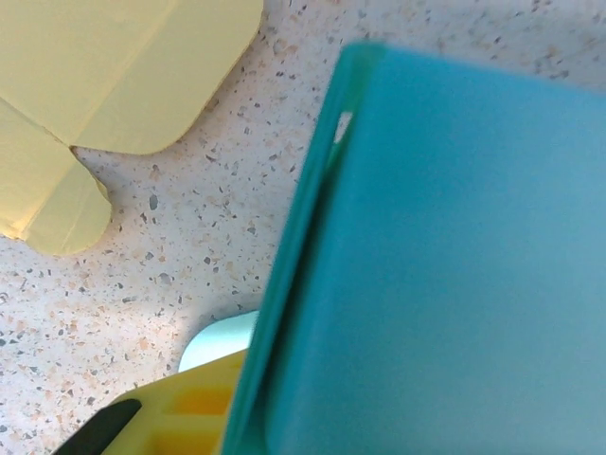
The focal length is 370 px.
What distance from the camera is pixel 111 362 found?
137mm

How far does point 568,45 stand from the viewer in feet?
0.44

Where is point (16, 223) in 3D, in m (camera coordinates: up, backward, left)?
(0.001, -0.136, 0.107)

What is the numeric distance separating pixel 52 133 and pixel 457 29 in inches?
6.09

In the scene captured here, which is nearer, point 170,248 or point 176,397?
point 176,397

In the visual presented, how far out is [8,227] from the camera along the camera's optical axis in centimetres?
13.6

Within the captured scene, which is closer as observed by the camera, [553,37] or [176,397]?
[176,397]

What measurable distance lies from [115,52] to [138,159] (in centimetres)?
4.0

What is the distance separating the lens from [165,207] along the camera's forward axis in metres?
0.14

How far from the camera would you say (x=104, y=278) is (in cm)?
13.7

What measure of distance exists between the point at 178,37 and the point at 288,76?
1.68 inches

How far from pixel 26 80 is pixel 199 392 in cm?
13.7

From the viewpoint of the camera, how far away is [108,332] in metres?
0.14

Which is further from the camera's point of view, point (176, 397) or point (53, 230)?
point (53, 230)

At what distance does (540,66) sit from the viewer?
0.13 metres

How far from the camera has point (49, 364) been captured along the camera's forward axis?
137mm

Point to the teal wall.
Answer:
(454,264)

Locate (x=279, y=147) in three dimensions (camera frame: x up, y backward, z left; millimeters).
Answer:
(29, -135, 9)
